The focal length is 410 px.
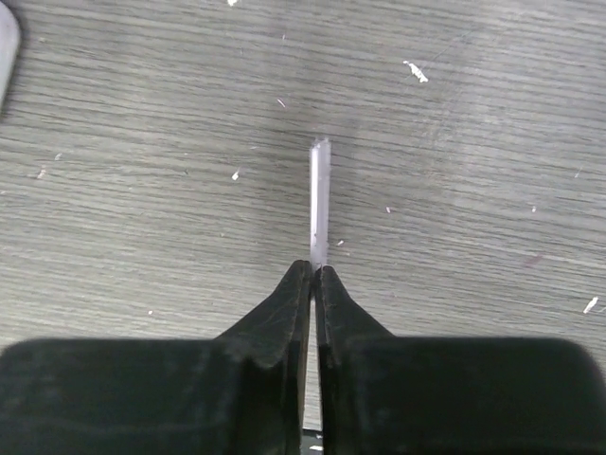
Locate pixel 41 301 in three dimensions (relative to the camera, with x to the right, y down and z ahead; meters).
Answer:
(-0.120, 0.034, 0.192)

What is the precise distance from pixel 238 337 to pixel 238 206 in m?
0.090

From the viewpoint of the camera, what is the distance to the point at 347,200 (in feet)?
0.526

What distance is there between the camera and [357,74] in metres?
0.142

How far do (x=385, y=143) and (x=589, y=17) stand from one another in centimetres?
7.7

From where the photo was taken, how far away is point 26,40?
0.148 meters

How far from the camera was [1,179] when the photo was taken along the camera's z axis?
0.169 meters

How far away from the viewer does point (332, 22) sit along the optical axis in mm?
137

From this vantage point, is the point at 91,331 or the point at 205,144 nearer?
the point at 205,144

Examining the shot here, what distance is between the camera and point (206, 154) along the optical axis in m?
0.158

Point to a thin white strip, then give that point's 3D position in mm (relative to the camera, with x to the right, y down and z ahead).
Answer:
[319,199], at (7, -11, 159)

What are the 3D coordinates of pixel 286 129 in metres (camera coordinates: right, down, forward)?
(-0.006, -0.036, 0.152)

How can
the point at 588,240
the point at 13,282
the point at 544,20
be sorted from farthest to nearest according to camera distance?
1. the point at 13,282
2. the point at 588,240
3. the point at 544,20

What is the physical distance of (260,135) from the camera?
0.504ft

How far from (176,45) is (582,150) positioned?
0.495 feet

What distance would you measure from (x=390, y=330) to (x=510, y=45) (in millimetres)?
122

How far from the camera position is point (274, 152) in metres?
0.156

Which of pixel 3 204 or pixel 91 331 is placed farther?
pixel 91 331
